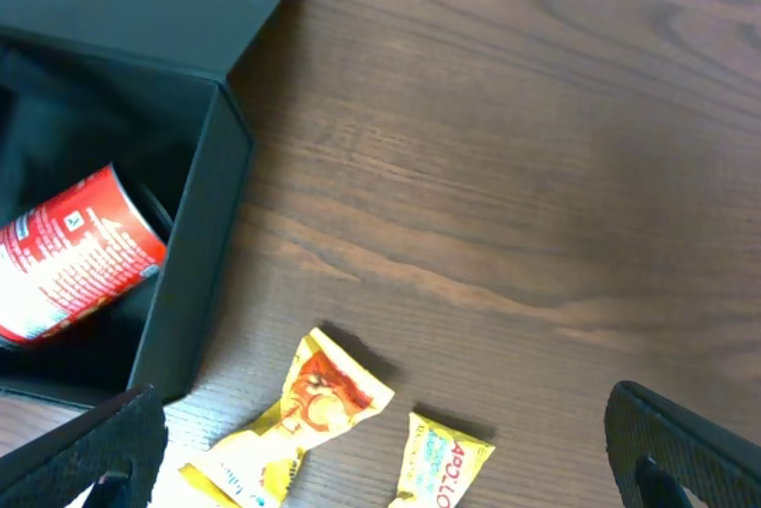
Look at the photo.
1. What translation, sideways and vertical only, points the jaws at the yellow packet located at (446, 456)? No need to be exact. Don't use digits.
right: forty millimetres; down: one hundred fifty-three millimetres
2. Quick check: fingertips to the can, along the approach axis, how far? No need to be exact. Don't use digits.
one hundred forty-seven millimetres
3. What's the distance to the yellow packet located at (446, 456) from the camera position? No need to be exact. Don't use digits.
two hundred seventy-two millimetres
4. Is the can right of the gripper or left of it?
left
